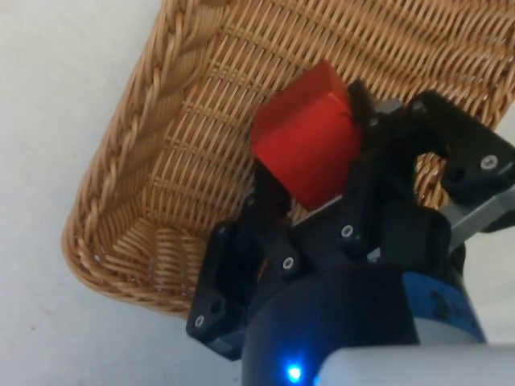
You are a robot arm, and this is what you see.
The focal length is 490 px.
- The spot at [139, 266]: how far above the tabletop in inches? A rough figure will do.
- Approx. 2 inches.
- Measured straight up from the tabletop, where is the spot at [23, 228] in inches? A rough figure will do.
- Approx. 0 inches.
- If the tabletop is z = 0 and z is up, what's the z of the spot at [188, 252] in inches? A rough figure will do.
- Approx. 1 inch.
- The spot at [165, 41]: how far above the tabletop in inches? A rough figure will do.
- Approx. 2 inches.
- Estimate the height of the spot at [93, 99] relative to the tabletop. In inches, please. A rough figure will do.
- Approx. 0 inches.
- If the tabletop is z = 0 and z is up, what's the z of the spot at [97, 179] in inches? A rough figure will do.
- Approx. 2 inches.
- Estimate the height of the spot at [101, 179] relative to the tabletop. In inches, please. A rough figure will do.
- Approx. 2 inches.
